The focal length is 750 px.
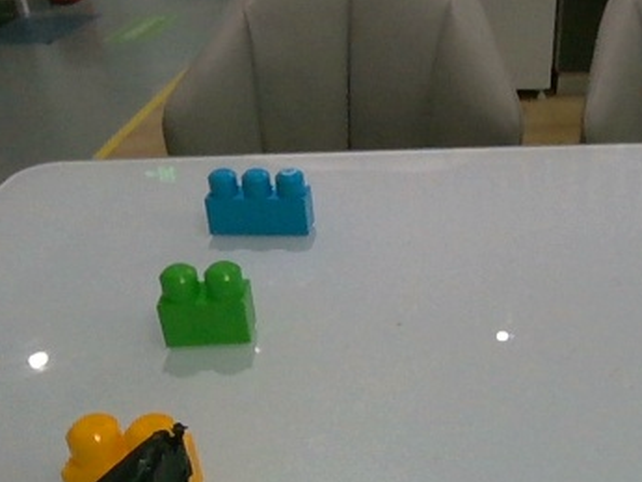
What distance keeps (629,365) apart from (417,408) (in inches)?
5.97

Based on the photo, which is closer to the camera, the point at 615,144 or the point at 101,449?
the point at 101,449

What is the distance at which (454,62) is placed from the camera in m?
0.98

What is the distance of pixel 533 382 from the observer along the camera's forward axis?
1.607 ft

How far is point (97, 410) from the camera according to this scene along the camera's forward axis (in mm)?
512

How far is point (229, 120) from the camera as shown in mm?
1043

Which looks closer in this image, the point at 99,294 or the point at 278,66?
the point at 99,294

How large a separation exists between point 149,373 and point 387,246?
0.24m

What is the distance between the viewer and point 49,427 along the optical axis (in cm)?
50.3

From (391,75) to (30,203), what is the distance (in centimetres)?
49.4

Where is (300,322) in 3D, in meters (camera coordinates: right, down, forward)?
(-0.015, 0.064, 0.580)

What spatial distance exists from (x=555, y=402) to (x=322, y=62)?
70.9cm

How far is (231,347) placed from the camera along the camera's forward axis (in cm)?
56.1

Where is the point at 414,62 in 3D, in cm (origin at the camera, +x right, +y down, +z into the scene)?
(12.9, -24.5, 101.9)

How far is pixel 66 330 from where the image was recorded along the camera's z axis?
23.65 inches

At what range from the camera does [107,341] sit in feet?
1.91

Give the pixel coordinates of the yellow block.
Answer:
(105, 451)

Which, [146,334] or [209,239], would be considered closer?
[146,334]
